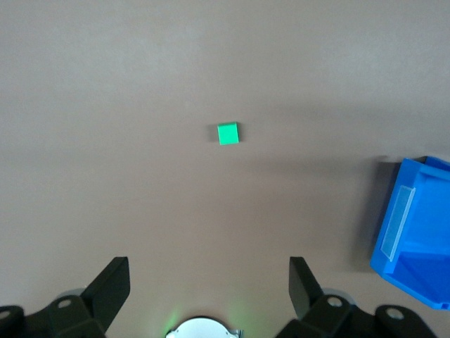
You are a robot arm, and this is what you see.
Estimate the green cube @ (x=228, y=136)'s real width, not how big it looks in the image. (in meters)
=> 0.033 m
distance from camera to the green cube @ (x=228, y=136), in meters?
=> 0.493 m
